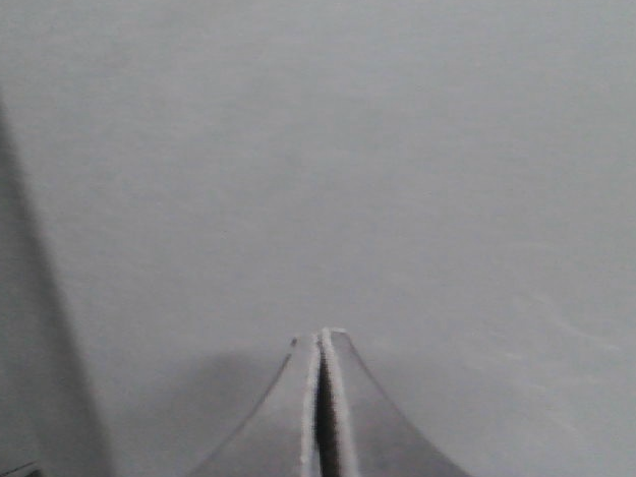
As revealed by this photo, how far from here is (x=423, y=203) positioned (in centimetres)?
18.7

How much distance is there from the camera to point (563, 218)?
0.598 ft

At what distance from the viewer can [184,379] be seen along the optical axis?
19.0 cm

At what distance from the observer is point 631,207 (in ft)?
0.59

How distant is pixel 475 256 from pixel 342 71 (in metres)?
0.09

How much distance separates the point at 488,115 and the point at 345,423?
5.77 inches

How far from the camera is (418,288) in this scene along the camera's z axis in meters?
0.19

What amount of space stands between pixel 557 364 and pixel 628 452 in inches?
1.44

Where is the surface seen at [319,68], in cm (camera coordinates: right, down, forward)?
(0.0, -6.4, 18.9)

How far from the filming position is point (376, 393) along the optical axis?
0.280 ft

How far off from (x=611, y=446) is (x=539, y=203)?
86mm

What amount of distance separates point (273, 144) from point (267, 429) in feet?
0.43

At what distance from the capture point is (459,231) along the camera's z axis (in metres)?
0.19

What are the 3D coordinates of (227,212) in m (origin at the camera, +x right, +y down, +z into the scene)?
(-0.034, -0.010, 0.186)

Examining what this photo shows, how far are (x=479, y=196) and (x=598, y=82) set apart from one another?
0.198ft

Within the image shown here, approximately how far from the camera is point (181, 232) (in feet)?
0.61

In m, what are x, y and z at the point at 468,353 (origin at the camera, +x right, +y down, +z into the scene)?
(0.054, 0.041, 0.183)

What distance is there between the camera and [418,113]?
18.8 centimetres
